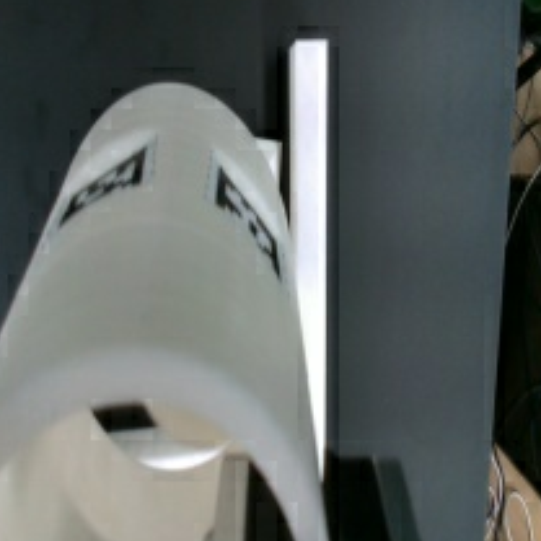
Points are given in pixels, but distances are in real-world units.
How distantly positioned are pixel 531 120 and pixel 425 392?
0.965m

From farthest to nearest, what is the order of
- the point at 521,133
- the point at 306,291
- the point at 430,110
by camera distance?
the point at 521,133 > the point at 430,110 > the point at 306,291

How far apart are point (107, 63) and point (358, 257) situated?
0.191 m

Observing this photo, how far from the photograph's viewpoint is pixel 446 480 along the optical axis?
0.332 metres

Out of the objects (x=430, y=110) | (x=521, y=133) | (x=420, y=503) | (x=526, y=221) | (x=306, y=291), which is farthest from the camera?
(x=521, y=133)

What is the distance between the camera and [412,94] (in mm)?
297

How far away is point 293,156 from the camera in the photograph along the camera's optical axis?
10.44 inches

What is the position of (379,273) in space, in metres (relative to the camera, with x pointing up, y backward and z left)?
(-0.001, -0.308, -0.083)

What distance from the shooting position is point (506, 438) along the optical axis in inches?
40.37

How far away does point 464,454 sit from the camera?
0.331 m

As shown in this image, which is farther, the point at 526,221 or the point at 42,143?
the point at 526,221

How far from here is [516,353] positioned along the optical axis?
0.991 metres

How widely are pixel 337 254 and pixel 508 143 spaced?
0.456ft

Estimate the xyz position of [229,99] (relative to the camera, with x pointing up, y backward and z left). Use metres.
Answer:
(0.067, -0.285, 0.029)

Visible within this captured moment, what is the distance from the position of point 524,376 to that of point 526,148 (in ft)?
1.124

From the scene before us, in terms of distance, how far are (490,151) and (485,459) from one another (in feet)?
0.463

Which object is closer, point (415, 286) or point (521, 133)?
point (415, 286)

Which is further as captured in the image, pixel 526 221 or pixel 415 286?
pixel 526 221

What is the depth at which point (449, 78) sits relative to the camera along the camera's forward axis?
0.298 m

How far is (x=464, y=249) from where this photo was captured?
31.3 centimetres

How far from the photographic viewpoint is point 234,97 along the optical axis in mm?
285

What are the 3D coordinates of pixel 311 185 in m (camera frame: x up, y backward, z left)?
(0.031, -0.265, -0.027)

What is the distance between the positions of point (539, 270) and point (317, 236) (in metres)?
0.887
